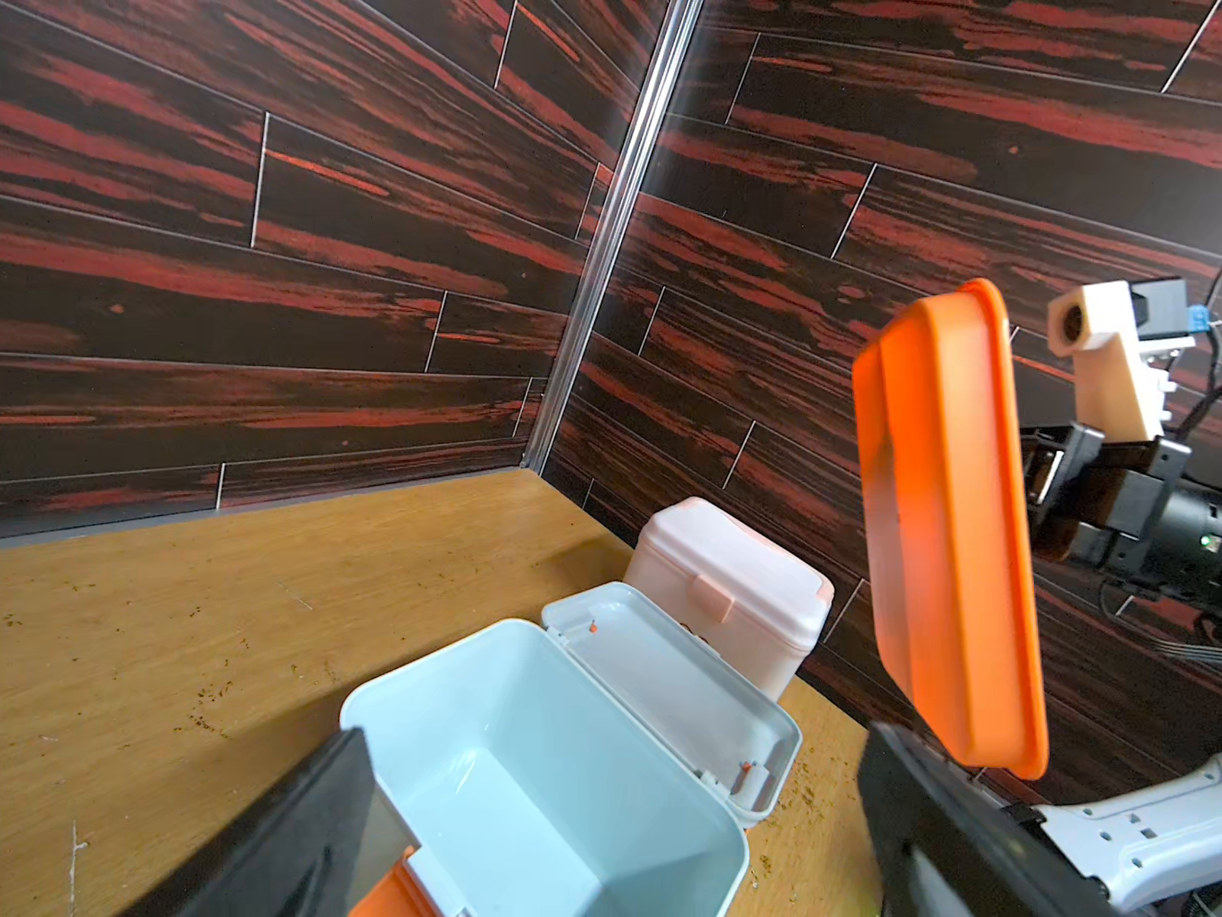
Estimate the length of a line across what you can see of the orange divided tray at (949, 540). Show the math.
Physical size ≈ 20.2 cm
Opposite edges: (925, 298), (969, 766)
Size in the image = √((969 − 925)² + (766 − 298)²) = 470 px
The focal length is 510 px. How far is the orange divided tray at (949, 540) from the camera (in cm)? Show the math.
Depth = focal length × physical size / size in the image = 510 × 20.2 / 470 = 21.9 cm
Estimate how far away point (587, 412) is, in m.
0.920
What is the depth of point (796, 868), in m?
0.451
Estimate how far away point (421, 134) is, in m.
0.568
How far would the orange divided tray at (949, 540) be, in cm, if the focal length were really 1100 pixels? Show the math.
Depth = focal length × physical size / size in the image = 1100 × 20.2 / 470 = 47.3 cm
